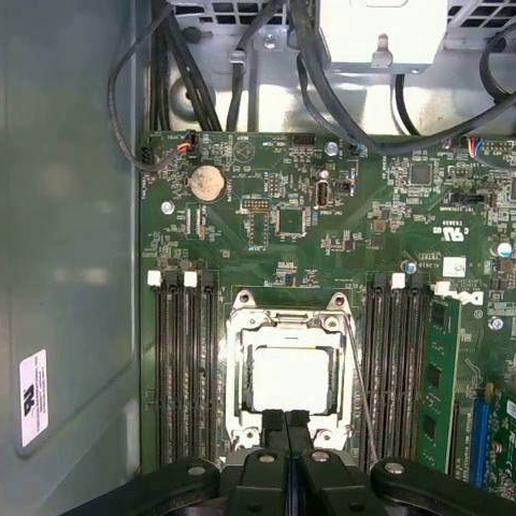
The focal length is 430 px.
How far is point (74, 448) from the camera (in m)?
0.181
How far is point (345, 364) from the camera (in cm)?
25.2
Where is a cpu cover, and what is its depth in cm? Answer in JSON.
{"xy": [291, 319], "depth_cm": 24.8}
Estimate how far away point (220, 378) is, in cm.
25.7
